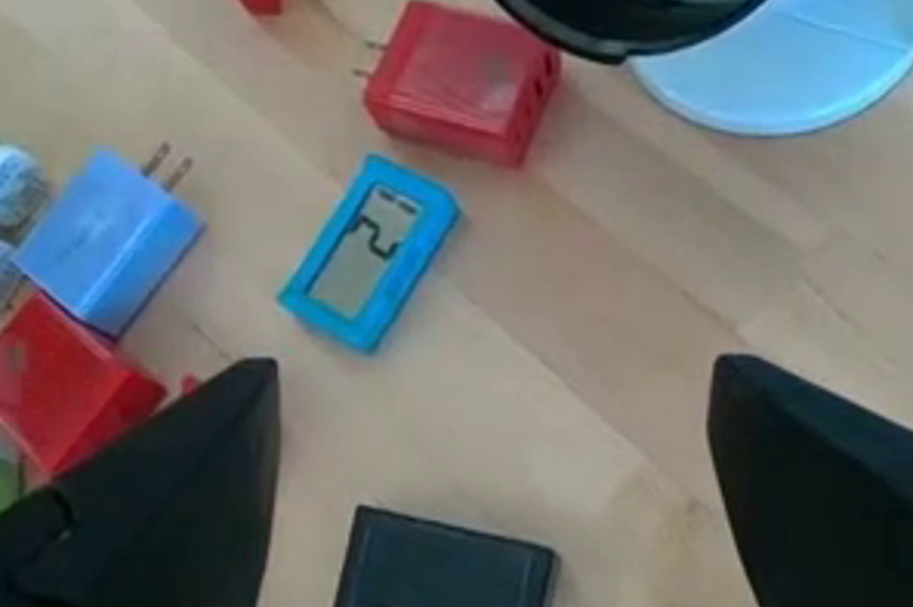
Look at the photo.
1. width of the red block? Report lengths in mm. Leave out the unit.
62
